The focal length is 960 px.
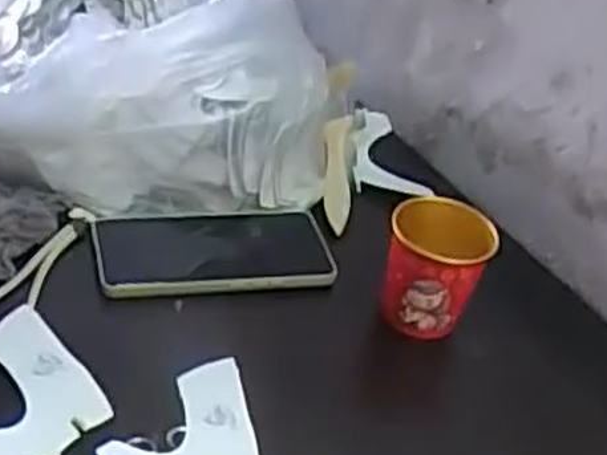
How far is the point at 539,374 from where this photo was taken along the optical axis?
0.630m

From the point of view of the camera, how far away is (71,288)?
2.027 feet

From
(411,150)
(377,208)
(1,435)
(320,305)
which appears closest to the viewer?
(1,435)

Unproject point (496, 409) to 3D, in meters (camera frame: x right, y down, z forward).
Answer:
(0.118, 0.112, 0.600)

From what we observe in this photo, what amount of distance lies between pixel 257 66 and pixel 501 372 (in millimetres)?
284

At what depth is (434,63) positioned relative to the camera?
0.816 m

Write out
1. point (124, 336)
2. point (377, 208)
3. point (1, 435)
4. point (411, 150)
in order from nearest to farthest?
point (1, 435), point (124, 336), point (377, 208), point (411, 150)

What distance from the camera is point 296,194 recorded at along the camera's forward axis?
28.60 inches

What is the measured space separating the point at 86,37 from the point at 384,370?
0.298 m

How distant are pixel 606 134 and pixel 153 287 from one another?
1.072ft

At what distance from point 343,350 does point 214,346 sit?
0.085 meters

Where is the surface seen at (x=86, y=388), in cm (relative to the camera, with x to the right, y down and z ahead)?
(-12.7, 9.4, 55.4)

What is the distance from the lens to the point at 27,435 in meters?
0.519

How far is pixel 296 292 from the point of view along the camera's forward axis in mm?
664

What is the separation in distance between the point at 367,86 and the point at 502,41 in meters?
0.154

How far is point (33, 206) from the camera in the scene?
0.646m

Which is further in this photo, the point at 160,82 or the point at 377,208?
the point at 377,208

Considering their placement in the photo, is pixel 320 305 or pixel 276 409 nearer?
pixel 276 409

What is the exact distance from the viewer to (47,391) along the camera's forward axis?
1.799 feet

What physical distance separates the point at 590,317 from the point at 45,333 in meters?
0.381

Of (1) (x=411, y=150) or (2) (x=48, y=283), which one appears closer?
(2) (x=48, y=283)

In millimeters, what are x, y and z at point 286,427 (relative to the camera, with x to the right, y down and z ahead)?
(-10, 116, 556)

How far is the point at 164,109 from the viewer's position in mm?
692
